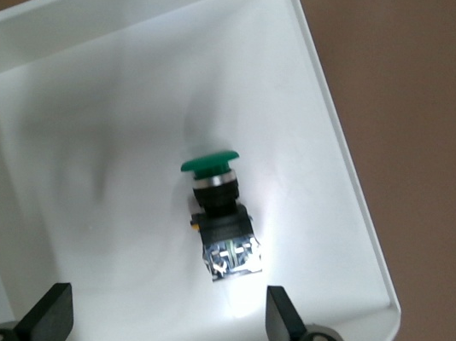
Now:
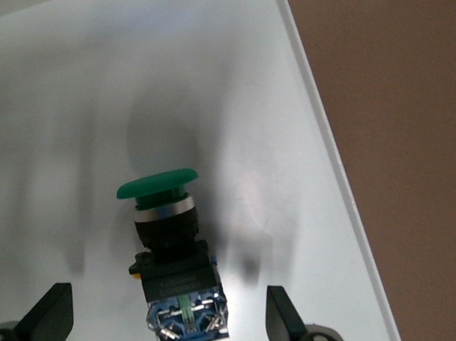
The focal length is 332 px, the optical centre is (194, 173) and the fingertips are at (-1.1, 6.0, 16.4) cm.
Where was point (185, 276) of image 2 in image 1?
[231, 227]
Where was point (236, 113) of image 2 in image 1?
[267, 110]
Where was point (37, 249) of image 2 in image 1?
[119, 209]
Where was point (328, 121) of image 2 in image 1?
[337, 114]
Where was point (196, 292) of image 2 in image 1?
[238, 238]
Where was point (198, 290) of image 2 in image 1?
[240, 236]
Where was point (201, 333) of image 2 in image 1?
[241, 268]
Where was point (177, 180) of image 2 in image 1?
[224, 159]
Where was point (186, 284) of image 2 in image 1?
[231, 232]
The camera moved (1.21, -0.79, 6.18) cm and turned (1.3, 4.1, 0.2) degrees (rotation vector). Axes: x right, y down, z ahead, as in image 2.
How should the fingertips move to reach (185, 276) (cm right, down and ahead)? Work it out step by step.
In image 1: (231, 227)
Lens distortion: small
Corrected for the turn = (231, 227) rotated by (-1.3, -4.1, -0.2) degrees = (207, 234)
Shift in y = 234 - 276 = -42 px
Pixels from centre = 234 - 173 = 61 px
Depth = (focal length * move down - pixels from centre * move ahead) / shift = (332 * (-0.79) - 61 * 6.18) / (-42) = (-262.28 - 376.98) / (-42) = -639.26 / (-42) = 15.2 cm
Right of the camera = (x - centre x) * depth / focal length = (185 - 194) * 15.2 / 332 = -0.4 cm
Down from the camera = (y - centre y) * depth / focal length = (276 - 173) * 15.2 / 332 = 4.7 cm
Offset = (right, down, depth) - fingertips = (-0.4, 4.7, 15.2) - (-1.1, 6.0, 16.4) = (0.7, -1.3, -1.2) cm
Between the fingers? maybe
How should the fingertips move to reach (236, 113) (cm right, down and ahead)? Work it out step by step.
In image 1: (267, 110)
Lens distortion: small
Corrected for the turn = (267, 110) rotated by (-1.3, -4.1, -0.2) degrees = (242, 118)
Shift in x = 242 - 236 = 6 px, too small to triangulate
Estimated depth ~ 17.5 cm
Right of the camera = (x - centre x) * depth / focal length = (236 - 194) * 17.5 / 332 = 2.2 cm
Down from the camera = (y - centre y) * depth / focal length = (113 - 173) * 17.5 / 332 = -3.2 cm
Offset = (right, down, depth) - fingertips = (2.2, -3.2, 17.5) - (-1.1, 6.0, 16.4) = (3.3, -9.2, 1.1) cm
Between the fingers? no
